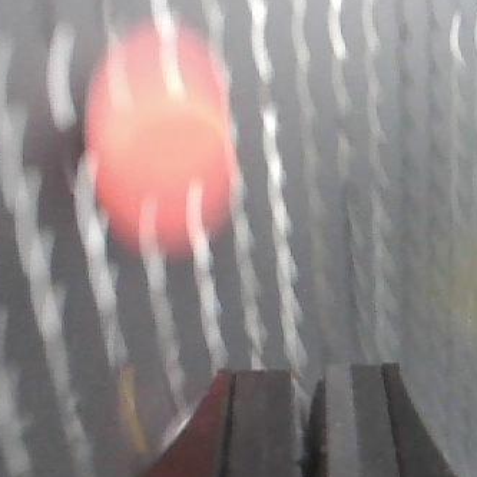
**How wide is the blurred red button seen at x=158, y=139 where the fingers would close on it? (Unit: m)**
0.037 m.

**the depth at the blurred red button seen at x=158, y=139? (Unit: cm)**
17.7 cm.

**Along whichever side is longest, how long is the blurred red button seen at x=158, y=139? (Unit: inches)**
2.5 in.

